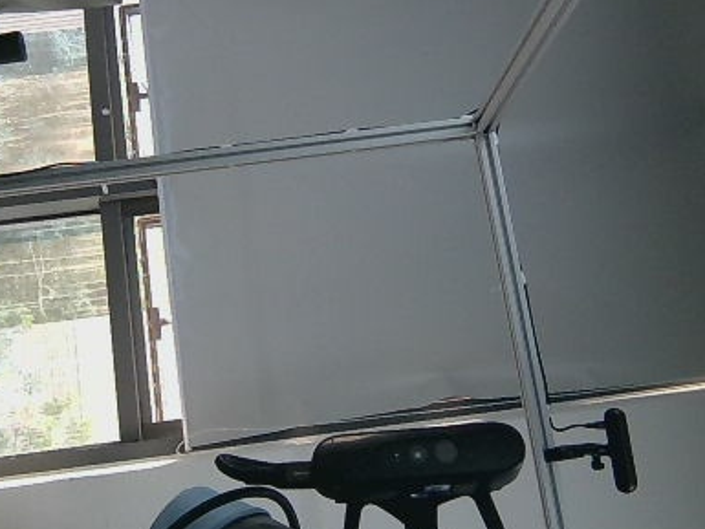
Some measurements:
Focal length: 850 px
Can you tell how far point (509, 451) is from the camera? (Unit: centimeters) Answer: About 34.6 centimeters.
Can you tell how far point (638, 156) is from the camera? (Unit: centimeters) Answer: About 277.9 centimeters.
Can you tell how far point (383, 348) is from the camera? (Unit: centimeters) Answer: About 260.6 centimeters.
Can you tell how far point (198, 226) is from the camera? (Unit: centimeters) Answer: About 262.6 centimeters.
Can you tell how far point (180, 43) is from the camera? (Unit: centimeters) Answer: About 279.7 centimeters.
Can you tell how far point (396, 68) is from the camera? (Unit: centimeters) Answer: About 284.4 centimeters.
